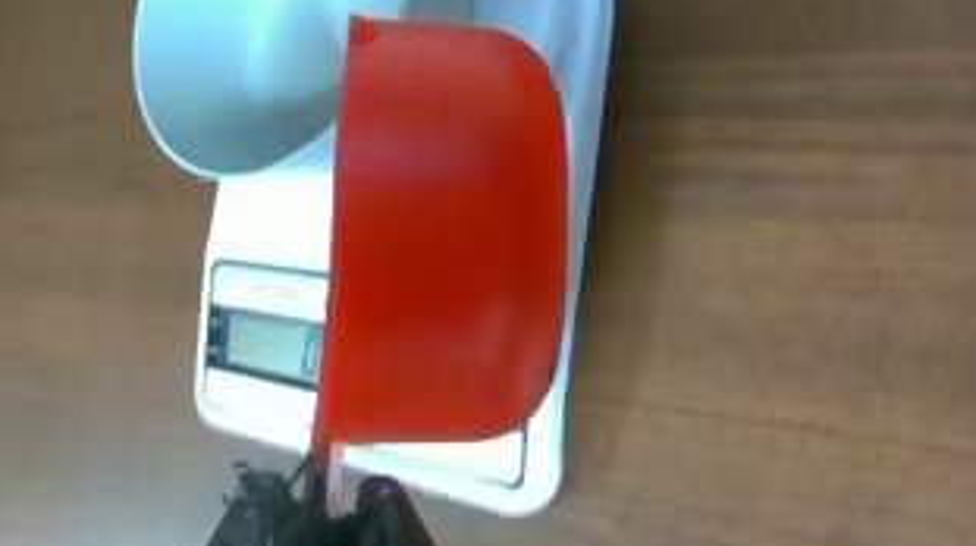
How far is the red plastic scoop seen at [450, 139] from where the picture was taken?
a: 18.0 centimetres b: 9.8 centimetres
b
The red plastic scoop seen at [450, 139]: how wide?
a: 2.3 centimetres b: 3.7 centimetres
a
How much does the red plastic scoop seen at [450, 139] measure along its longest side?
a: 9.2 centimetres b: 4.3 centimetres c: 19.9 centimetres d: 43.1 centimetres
b
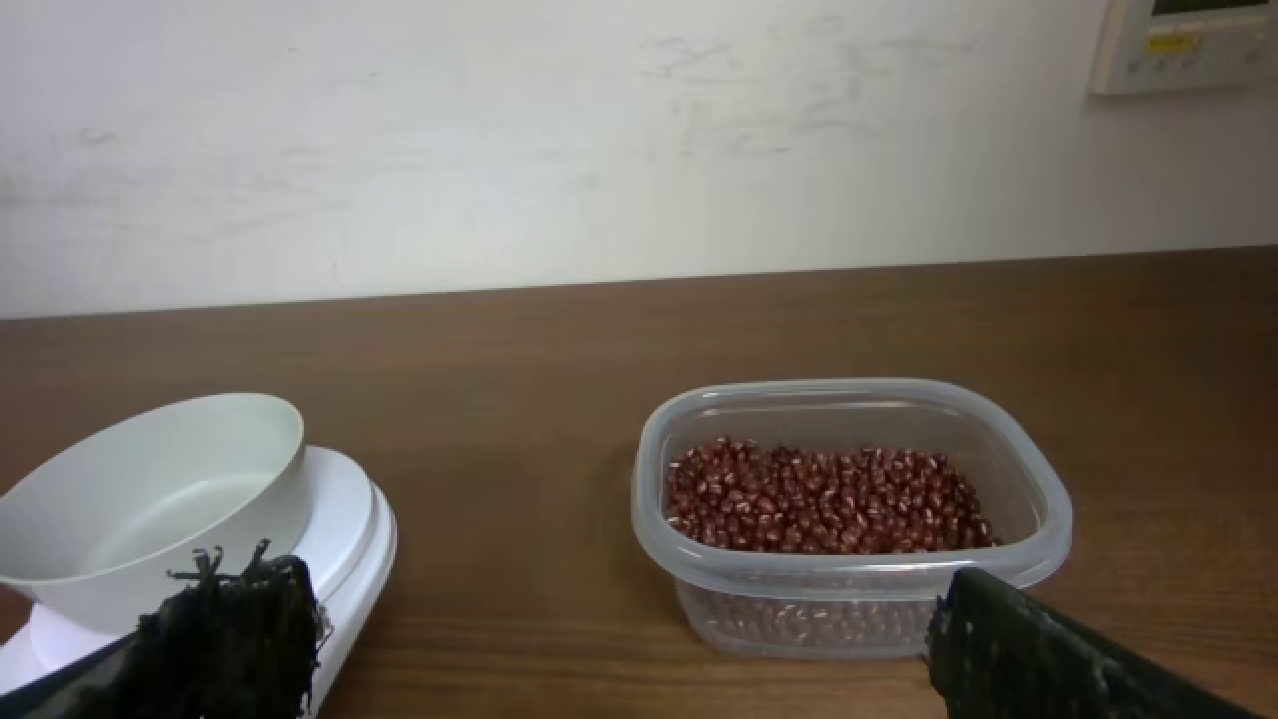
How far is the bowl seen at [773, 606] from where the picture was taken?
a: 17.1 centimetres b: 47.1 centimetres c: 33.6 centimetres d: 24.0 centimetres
d
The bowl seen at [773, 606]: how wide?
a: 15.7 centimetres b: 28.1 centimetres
a
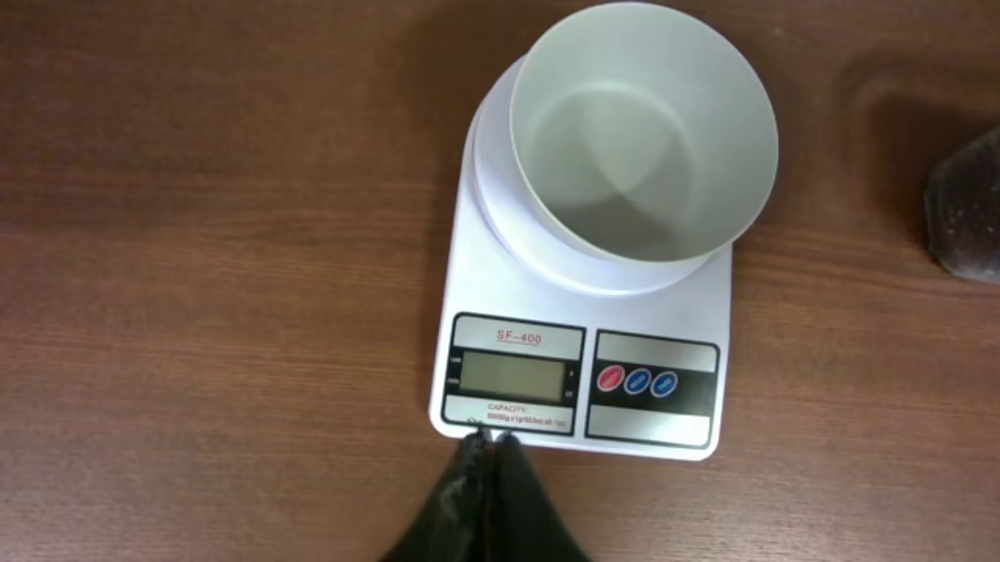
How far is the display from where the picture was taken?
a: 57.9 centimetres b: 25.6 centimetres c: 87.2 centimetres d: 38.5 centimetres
b
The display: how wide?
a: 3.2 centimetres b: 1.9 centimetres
b
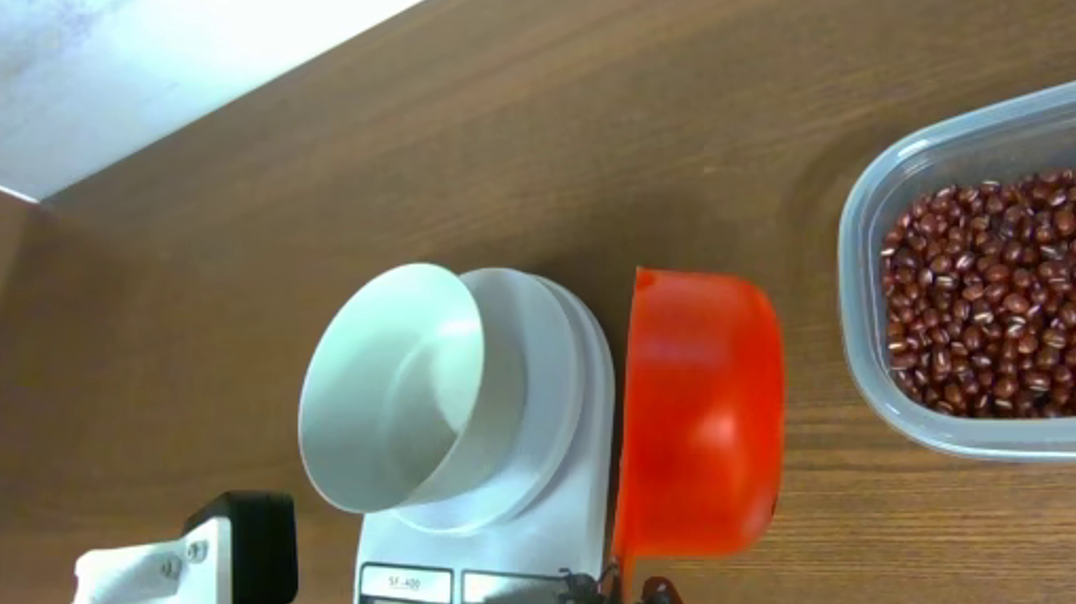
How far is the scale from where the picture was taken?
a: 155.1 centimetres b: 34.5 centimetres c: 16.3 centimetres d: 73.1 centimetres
b
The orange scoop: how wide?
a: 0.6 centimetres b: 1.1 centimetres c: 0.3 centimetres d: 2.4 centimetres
d
